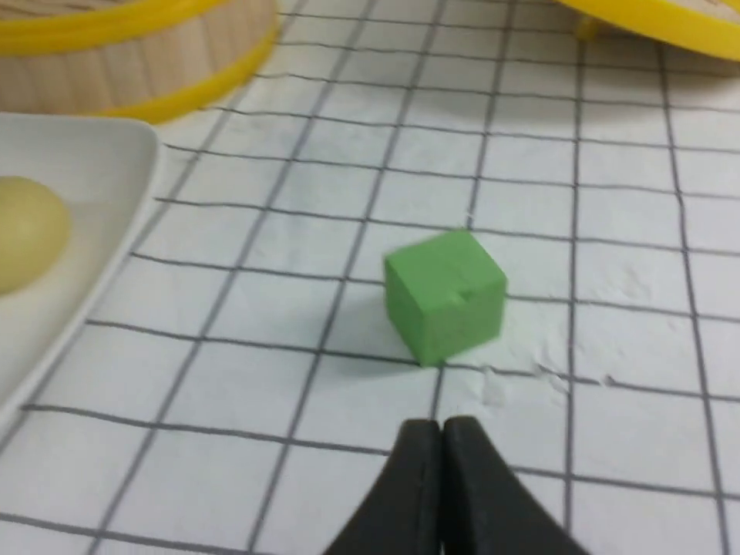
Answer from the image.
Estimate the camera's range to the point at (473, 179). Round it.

approx. 35 centimetres

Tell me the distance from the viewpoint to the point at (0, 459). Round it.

approx. 25 centimetres

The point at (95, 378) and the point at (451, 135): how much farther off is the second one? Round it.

approx. 10 centimetres

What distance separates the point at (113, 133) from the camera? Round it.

approx. 35 centimetres

